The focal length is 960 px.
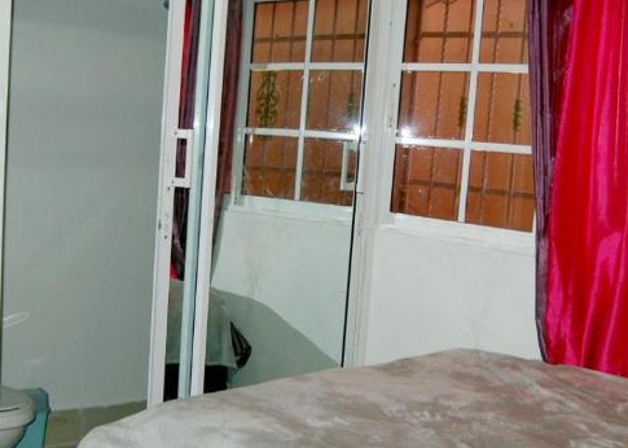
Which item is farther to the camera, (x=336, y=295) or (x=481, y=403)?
(x=336, y=295)

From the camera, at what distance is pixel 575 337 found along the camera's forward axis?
3.17 metres

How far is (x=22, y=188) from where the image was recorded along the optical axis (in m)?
3.91

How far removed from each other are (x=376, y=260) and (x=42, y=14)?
5.49 ft

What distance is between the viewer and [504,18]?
3.59 metres

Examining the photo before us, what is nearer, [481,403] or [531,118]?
[481,403]

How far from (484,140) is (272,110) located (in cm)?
82

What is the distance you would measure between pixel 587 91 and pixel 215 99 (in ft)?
4.11

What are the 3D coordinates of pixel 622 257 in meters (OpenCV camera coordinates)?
(0.99, 0.11, 3.03)

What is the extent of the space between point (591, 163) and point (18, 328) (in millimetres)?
2319

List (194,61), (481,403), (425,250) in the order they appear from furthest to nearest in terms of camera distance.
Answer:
1. (425,250)
2. (194,61)
3. (481,403)

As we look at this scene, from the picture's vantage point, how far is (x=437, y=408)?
2.42 m

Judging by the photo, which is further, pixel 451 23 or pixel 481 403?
pixel 451 23

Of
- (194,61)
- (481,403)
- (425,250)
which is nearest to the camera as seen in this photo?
(481,403)

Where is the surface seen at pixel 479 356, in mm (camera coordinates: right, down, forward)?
(522, 417, 2994)

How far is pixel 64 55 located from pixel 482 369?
220cm

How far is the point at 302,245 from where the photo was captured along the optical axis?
384 cm

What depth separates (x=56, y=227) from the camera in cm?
399

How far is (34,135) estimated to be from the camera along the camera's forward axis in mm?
3930

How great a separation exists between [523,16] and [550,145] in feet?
1.93

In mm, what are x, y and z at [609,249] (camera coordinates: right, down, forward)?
(961, 82, 3067)

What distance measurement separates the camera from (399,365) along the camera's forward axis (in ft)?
9.30

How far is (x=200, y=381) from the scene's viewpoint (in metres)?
3.37
